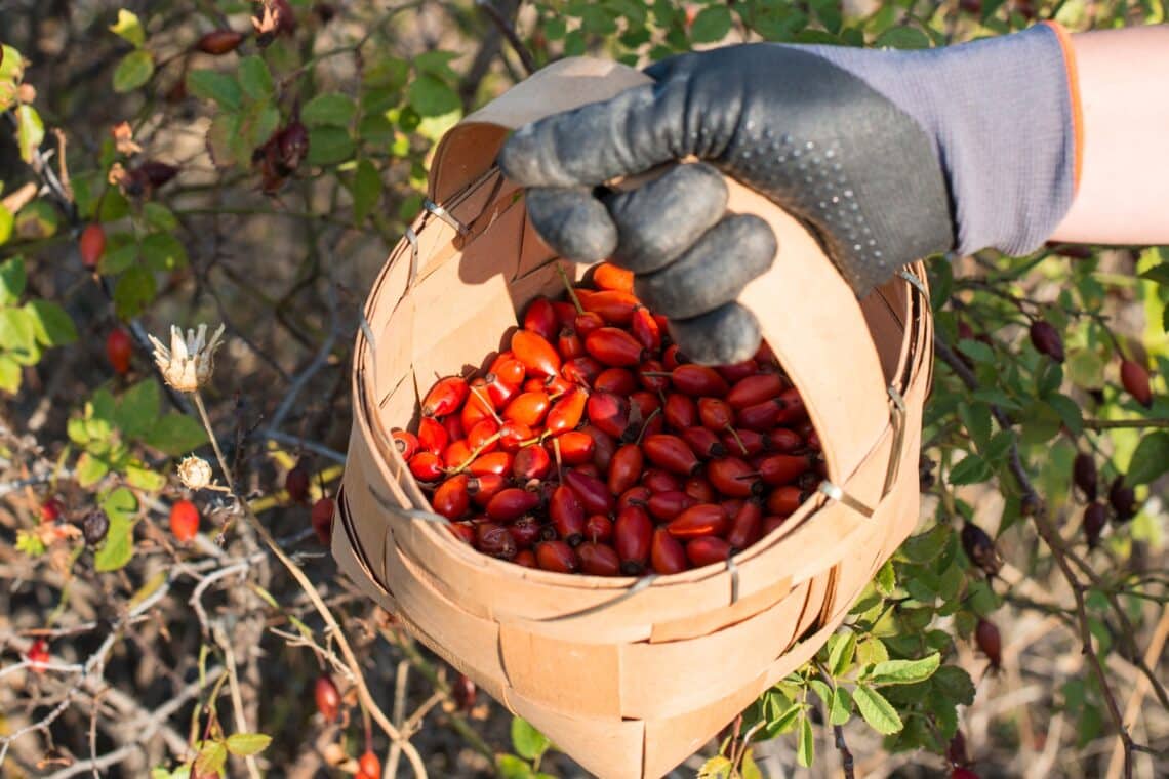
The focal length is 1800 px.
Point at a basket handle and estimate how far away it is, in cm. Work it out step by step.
Position in the image: (776, 295)
Edges: (502, 96), (888, 404)
Size in pixels = √((888 − 502)² + (404 − 96)²) = 494 px
Real size ≈ 15.7 cm
Distance from the camera = focal length × real size / size in pixels = 1800 × 15.7 / 494 = 57.2 cm
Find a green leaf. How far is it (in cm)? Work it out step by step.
Position in the image: (117, 530)
Edges: (111, 570), (124, 487)
Size in pixels = √((124 − 111)² + (570 − 487)²) = 84 px
Real size ≈ 3.4 cm
Distance from the camera = focal length × real size / size in pixels = 1800 × 3.4 / 84 = 72.9 cm
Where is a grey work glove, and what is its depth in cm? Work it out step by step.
Position in the image: (808, 161)
Edges: (527, 208), (1070, 128)
Size in pixels = √((1070 − 527)² + (208 − 128)²) = 549 px
Real size ≈ 17.4 cm
Distance from the camera = focal length × real size / size in pixels = 1800 × 17.4 / 549 = 57.0 cm
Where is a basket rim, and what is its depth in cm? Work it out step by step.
Position in the image: (623, 580)
Edges: (361, 552), (880, 445)
Size in pixels = √((880 − 361)² + (552 − 445)²) = 530 px
Real size ≈ 16.3 cm
Distance from the camera = focal length × real size / size in pixels = 1800 × 16.3 / 530 = 55.4 cm
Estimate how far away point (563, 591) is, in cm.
54.4
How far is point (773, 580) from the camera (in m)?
0.56
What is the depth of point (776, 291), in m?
0.56
